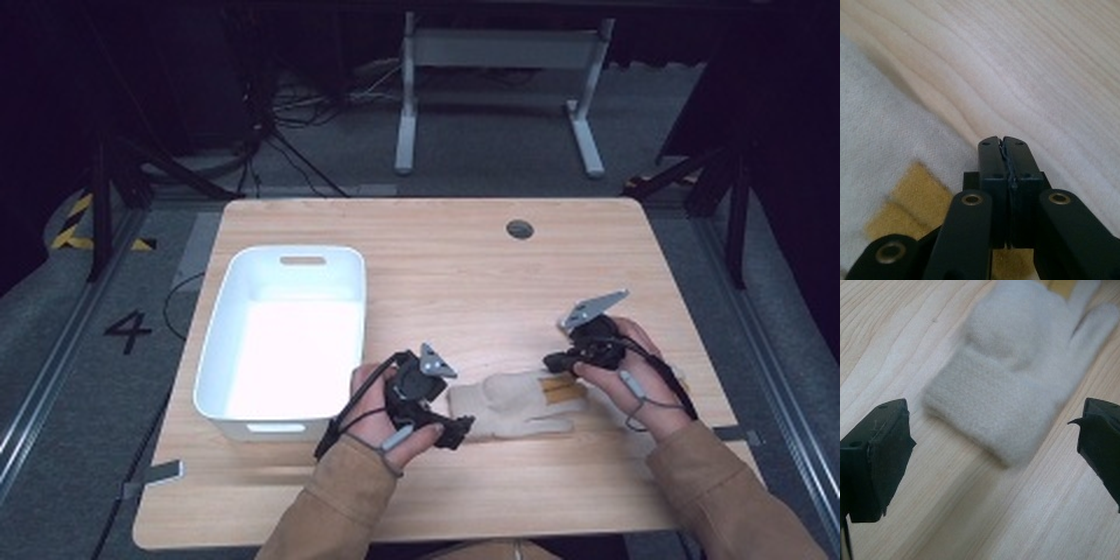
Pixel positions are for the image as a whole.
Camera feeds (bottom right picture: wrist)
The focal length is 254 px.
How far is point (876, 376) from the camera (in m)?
0.172
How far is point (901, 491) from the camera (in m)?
0.149
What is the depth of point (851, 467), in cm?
7.1
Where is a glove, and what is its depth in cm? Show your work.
Position in the image: (1022, 378)
Endpoints: (968, 319), (1075, 387)
Span in pixels = √((1075 − 968)² + (387 − 319)²) = 127 px
True span ≈ 9.6 cm
Depth = focal length × true span / span in pixels = 254 × 9.6 / 127 = 19.2 cm
